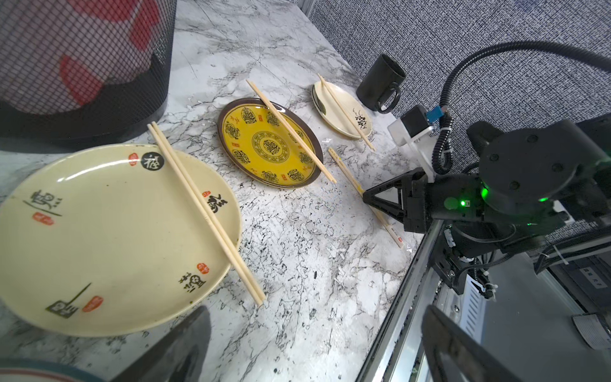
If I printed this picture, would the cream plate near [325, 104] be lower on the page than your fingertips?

no

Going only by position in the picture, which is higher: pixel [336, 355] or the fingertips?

the fingertips

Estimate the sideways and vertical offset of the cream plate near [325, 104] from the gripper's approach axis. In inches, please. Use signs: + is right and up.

[1.1, 1.8]

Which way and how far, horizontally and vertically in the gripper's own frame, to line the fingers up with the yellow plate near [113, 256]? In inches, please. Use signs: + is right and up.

[-5.8, -0.9]

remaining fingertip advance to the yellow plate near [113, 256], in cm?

6.0

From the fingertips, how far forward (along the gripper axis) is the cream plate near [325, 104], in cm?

40.2

